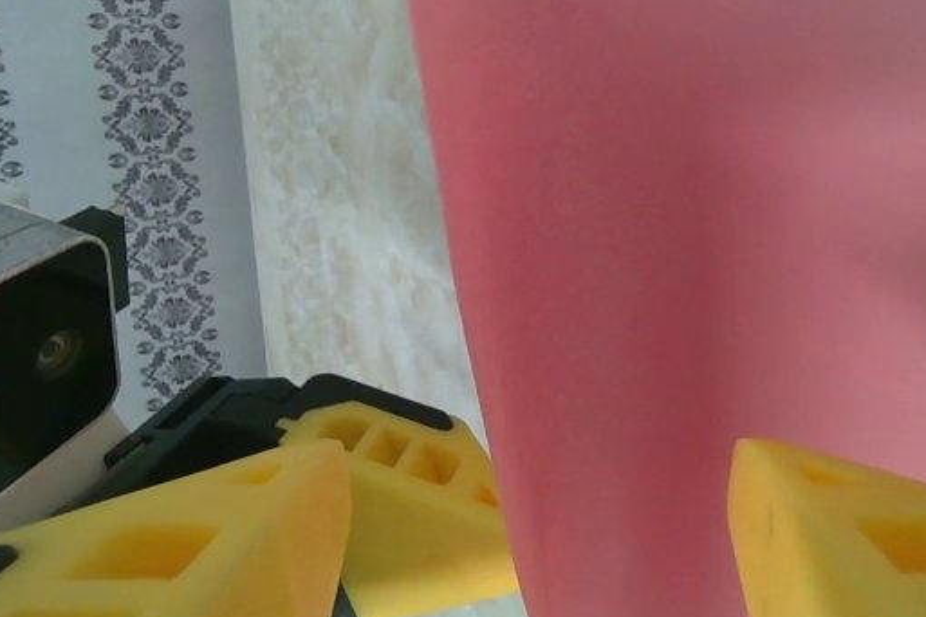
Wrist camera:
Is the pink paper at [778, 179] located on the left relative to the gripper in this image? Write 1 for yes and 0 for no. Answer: 0
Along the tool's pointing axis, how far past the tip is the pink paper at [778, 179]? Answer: about 4.8 cm
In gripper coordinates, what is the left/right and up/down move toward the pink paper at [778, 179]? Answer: right 4.3 cm, up 2.1 cm
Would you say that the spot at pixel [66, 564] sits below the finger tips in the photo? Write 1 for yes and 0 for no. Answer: 1
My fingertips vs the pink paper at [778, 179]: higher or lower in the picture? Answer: lower
